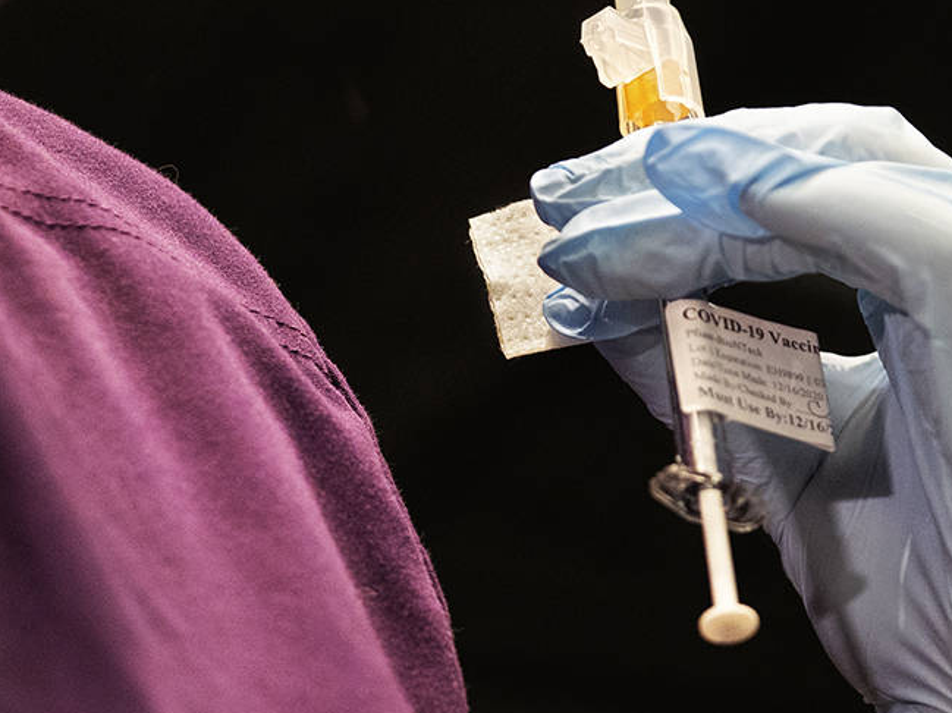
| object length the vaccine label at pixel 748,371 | 3 centimeters |
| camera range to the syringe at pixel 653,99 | 48 centimeters |
